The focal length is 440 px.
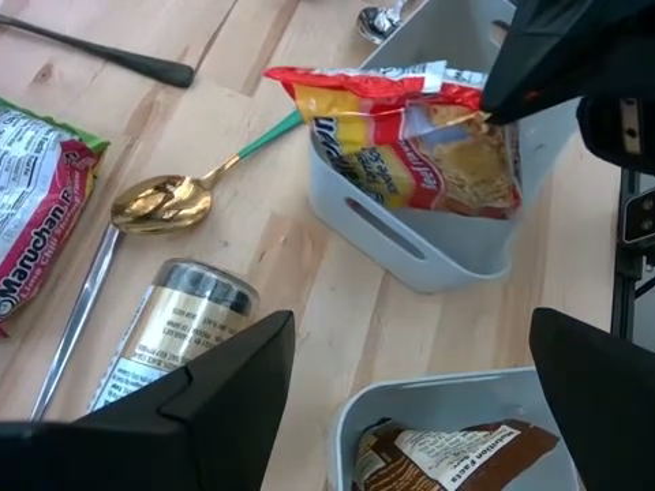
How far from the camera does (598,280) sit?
33.2 cm

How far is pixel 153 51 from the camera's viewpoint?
1.093ft

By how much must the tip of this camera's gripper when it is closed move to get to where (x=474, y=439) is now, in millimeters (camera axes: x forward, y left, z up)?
(89, -46, -70)

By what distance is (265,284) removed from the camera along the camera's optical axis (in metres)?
0.292

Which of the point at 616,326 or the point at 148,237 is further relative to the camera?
the point at 616,326

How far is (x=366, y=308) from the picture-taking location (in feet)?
0.974

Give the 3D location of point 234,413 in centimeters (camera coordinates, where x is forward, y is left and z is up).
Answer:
(7.4, 1.5, -2.8)

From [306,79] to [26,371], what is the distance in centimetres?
21.8

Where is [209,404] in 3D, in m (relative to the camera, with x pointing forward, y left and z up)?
(0.066, 0.017, -0.023)

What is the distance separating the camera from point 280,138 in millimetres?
327

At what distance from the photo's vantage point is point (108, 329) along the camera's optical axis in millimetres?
269

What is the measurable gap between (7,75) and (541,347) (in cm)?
35.8

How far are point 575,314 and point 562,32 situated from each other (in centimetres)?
23.5

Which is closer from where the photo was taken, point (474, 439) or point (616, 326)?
point (474, 439)

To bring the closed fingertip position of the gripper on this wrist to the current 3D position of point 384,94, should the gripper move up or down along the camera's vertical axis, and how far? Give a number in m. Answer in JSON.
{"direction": "up", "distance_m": 0.083}

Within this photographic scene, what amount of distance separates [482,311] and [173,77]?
277mm

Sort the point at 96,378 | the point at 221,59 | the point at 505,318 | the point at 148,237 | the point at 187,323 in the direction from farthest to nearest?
1. the point at 221,59
2. the point at 505,318
3. the point at 148,237
4. the point at 96,378
5. the point at 187,323

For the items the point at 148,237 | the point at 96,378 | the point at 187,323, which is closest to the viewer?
the point at 187,323

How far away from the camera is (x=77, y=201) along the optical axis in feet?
0.896

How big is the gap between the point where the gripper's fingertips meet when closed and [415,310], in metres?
0.200

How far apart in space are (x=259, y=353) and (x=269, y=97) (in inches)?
11.27

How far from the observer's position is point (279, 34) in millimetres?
356

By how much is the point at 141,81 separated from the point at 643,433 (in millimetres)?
347

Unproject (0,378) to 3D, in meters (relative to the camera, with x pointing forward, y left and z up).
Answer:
(0.254, 0.174, -0.072)

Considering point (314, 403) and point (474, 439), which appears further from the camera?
point (314, 403)

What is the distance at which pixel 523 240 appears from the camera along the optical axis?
332 mm

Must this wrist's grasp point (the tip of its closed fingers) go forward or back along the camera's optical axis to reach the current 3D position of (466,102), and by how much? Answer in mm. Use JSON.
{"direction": "forward", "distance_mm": 65}
